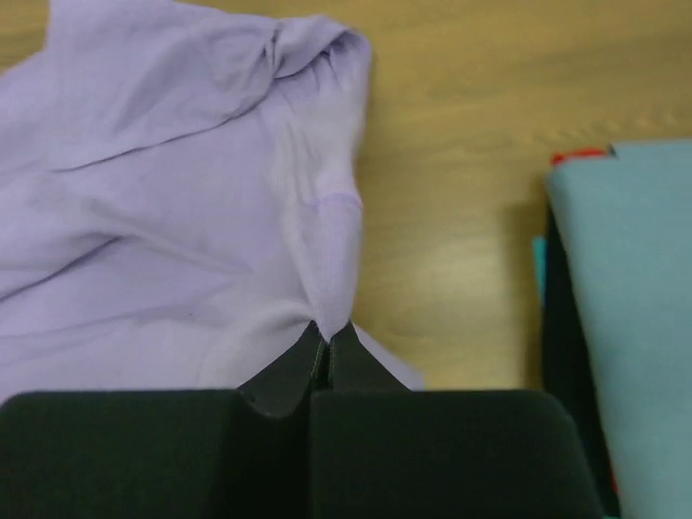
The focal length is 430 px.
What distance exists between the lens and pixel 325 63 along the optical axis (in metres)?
0.36

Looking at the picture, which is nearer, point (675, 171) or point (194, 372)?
point (675, 171)

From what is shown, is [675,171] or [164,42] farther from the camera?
[164,42]

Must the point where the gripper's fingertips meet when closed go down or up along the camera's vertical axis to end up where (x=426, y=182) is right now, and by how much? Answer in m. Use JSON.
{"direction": "up", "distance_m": 0.089}

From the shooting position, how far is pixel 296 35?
0.35 m

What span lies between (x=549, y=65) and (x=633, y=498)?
335 mm

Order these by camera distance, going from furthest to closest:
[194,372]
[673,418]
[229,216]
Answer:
[229,216], [194,372], [673,418]

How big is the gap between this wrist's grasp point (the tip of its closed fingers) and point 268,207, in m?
0.23

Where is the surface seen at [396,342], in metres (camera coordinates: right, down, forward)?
(0.039, 0.067, 0.354)

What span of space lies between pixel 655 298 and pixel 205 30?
1.306ft

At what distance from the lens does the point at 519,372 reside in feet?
1.12

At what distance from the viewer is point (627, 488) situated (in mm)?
241

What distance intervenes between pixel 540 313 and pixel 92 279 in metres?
0.37

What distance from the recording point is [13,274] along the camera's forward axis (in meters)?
0.35

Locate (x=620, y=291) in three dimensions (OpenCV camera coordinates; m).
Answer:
(0.164, 0.018, 0.254)

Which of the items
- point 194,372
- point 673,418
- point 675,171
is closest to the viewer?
point 673,418

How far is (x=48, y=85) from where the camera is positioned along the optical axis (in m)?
0.39

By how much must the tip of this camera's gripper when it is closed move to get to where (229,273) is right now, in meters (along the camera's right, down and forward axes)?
(-0.091, -0.010, 0.198)

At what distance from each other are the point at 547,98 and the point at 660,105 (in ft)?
0.30

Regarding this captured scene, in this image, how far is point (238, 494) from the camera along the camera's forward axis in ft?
0.13

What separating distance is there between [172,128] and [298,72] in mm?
123

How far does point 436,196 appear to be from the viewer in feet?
1.20

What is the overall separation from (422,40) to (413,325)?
0.26 metres

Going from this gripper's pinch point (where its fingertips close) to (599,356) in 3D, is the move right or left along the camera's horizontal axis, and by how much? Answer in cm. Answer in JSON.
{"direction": "right", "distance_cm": 15.8}

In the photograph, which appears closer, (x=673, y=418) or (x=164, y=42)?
(x=673, y=418)

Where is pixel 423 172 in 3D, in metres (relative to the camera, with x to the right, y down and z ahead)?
(0.065, -0.078, 0.369)

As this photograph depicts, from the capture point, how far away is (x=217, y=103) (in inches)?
14.65
